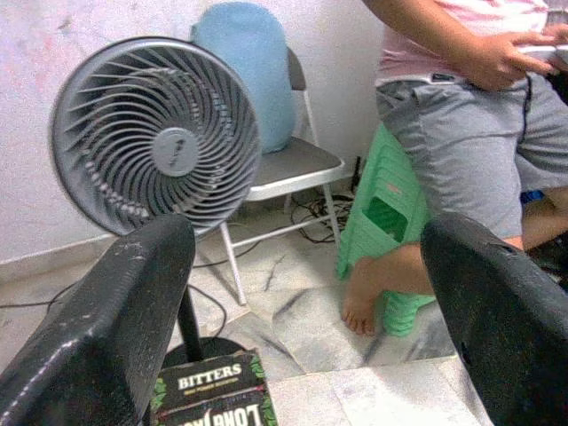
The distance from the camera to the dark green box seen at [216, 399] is 28.4 in.
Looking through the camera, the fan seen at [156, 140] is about 17.9 in away.
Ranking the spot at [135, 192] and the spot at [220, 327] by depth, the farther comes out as the spot at [220, 327].
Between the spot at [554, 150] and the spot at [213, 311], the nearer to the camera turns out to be the spot at [554, 150].
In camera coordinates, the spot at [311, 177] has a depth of 40.7 in.
